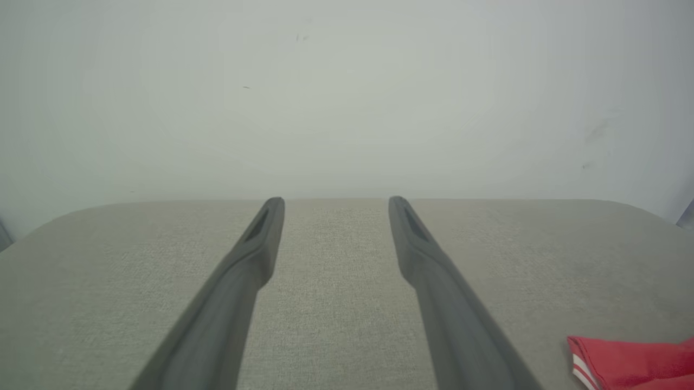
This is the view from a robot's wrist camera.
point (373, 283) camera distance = 0.28 m.
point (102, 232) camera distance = 0.35 m.
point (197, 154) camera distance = 0.56 m.
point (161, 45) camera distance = 0.47 m.
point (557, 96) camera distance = 0.58 m.
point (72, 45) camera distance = 0.45 m.
